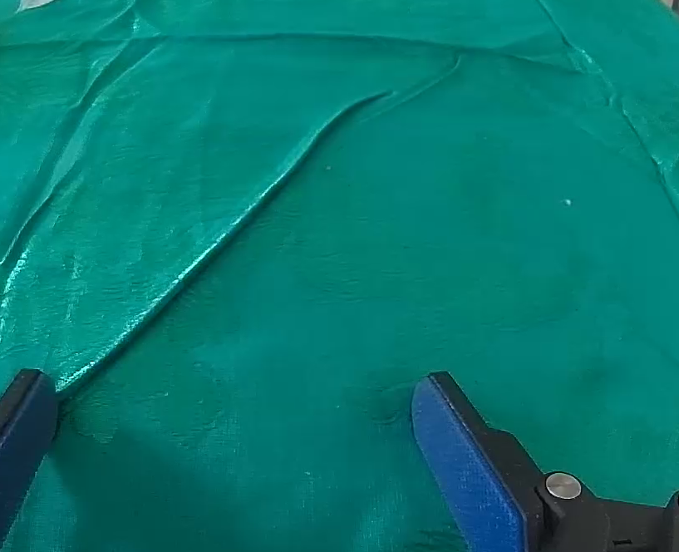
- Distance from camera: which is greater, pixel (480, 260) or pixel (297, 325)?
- pixel (480, 260)
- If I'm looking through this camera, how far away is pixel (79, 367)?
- 112 millimeters
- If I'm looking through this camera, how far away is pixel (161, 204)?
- 145 millimeters
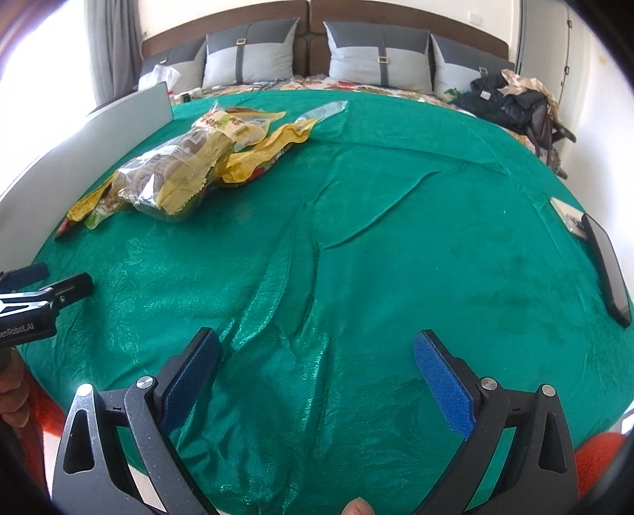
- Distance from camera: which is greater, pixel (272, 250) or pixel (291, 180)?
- pixel (291, 180)
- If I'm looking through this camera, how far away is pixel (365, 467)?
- 74 millimeters
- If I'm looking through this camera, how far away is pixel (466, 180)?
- 216 millimeters
